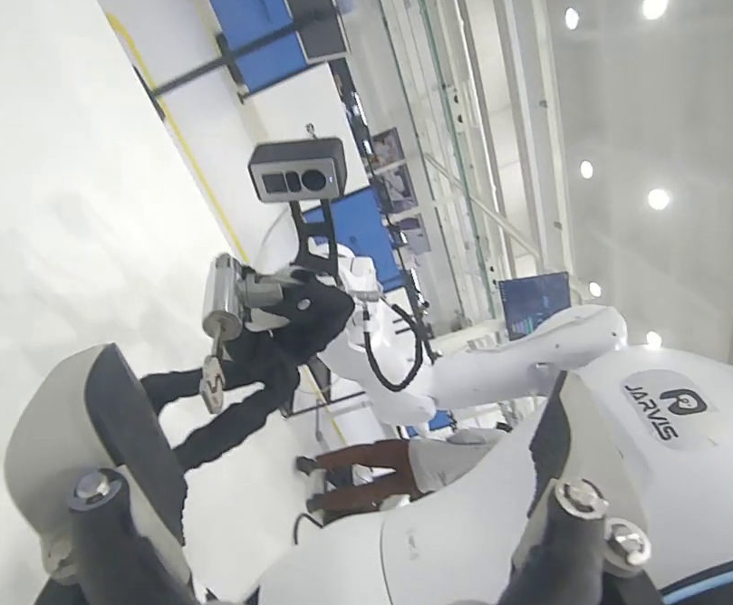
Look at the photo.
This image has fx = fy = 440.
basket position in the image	no basket in view
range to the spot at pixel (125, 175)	0.51 m
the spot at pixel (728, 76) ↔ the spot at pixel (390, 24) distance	3.27 m
